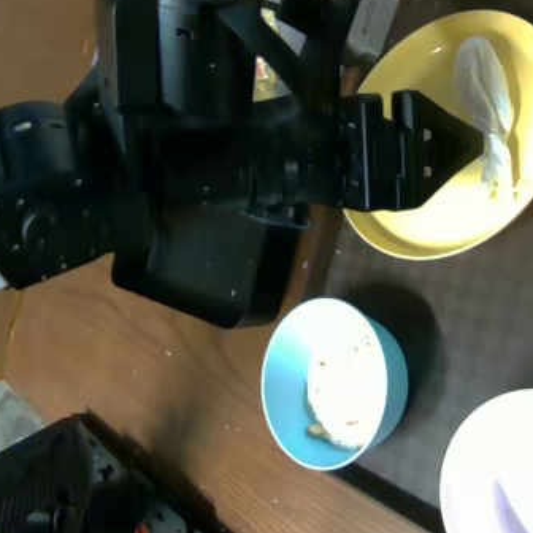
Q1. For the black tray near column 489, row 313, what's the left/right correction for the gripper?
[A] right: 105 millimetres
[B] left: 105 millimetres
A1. [A]

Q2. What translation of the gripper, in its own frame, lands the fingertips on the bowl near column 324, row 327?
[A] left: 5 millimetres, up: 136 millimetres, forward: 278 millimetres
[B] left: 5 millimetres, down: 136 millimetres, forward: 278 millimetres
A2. [B]

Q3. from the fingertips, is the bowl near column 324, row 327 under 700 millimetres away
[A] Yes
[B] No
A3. [A]

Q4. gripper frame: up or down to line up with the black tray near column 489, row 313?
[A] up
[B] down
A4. [B]

